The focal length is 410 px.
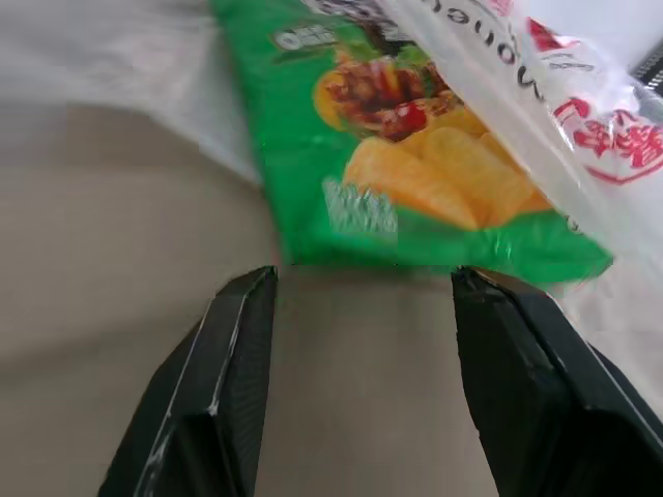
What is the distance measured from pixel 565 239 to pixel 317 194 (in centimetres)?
7.5

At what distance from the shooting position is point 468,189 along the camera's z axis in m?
0.116

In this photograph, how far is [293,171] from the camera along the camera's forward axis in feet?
0.373

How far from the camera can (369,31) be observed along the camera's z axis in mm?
148

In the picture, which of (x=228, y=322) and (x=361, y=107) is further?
(x=361, y=107)

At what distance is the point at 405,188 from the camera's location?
0.372ft

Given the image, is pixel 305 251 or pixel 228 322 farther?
pixel 305 251

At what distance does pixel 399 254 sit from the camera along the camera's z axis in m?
0.104

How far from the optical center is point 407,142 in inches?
4.86

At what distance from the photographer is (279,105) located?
128mm

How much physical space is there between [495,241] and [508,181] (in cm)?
2.0

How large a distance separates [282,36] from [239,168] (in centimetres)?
5.6

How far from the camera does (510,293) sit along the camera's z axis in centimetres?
7.3

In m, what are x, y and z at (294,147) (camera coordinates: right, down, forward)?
(-0.009, -0.029, 0.118)

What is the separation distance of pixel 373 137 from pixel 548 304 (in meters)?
0.072

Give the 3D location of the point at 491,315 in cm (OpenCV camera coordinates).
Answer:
(2.9, 1.2, 7.2)

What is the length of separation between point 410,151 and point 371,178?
0.017 meters

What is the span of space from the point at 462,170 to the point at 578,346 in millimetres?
68

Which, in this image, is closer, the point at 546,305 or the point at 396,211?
the point at 546,305

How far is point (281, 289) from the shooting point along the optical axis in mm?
99

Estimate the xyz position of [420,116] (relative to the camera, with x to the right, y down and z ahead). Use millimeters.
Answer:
(30, -42, 130)
